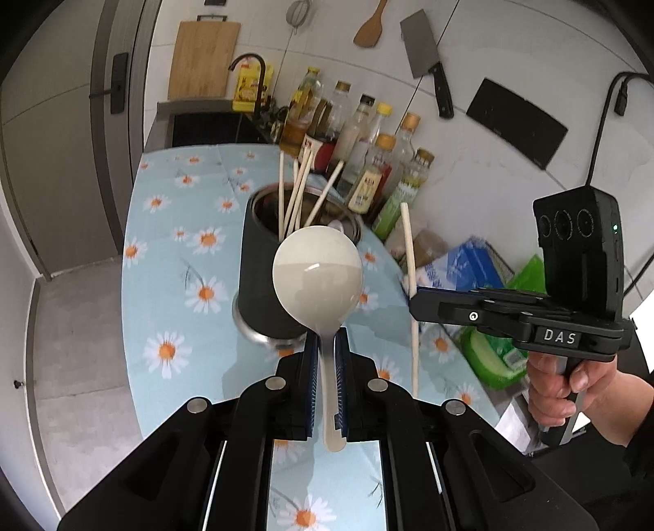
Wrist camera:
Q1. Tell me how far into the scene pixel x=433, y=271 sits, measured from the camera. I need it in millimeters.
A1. 400 mm

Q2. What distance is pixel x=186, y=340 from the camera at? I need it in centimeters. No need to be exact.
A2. 26 cm

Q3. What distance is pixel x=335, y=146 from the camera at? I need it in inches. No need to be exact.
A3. 22 in

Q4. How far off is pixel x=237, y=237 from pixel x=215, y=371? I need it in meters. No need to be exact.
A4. 0.23 m

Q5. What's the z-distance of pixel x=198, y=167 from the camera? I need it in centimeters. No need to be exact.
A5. 51 cm

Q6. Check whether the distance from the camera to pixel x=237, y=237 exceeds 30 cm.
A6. yes

